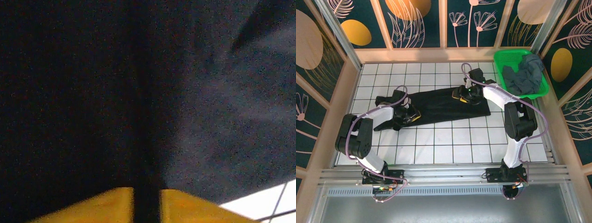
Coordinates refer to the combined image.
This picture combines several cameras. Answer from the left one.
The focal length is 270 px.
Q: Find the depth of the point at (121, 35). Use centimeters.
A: 9.8
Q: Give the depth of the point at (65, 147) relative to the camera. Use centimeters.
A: 10.0
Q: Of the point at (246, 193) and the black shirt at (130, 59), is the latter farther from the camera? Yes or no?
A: No
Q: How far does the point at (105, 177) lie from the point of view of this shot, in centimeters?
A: 11.3
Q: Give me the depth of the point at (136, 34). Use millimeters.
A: 101
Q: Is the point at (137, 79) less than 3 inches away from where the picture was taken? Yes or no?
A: No
